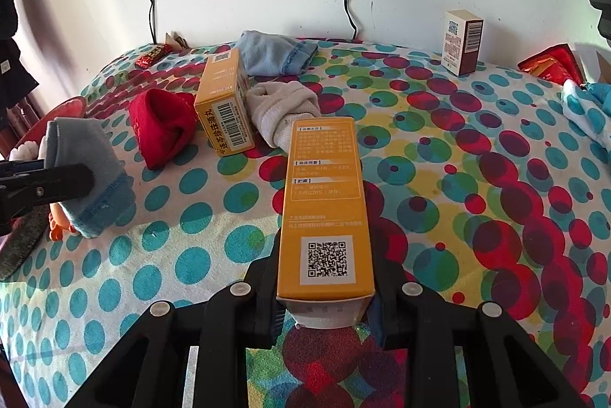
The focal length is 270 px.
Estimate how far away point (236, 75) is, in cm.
18.0
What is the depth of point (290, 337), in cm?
10.8
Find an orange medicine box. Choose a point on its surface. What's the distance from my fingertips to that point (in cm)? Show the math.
Where the fingertips would meet: pixel (328, 243), depth ≈ 12.9 cm
Orange medicine box: pixel (325, 272), depth ≈ 7.8 cm
Forward = object depth - fingertip depth = 7.8 - 12.9 = -5.1 cm
Right of the fingertips ≈ -0.1 cm
Down from the fingertips ≈ -0.5 cm
Distance = sqrt(forward^2 + right^2 + down^2) = sqrt((-5.1)^2 + (-0.1)^2 + (-0.5)^2) = 5.1 cm
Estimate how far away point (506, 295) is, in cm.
10.4
